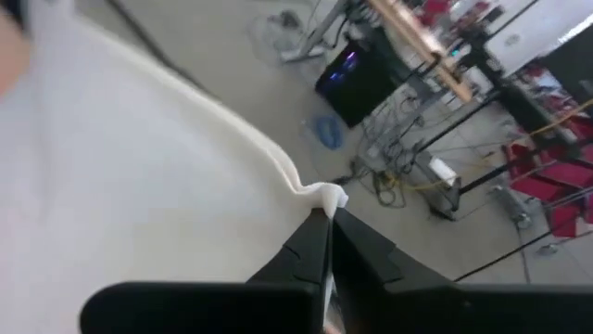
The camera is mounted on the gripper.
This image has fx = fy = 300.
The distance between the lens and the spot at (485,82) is 213.4 cm.
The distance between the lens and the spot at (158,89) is 18.4 cm.
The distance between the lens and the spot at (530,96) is 205.4 cm.
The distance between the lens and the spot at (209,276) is 17.0 cm.
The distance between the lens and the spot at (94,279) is 17.0 cm.
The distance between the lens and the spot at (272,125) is 187.0 cm.
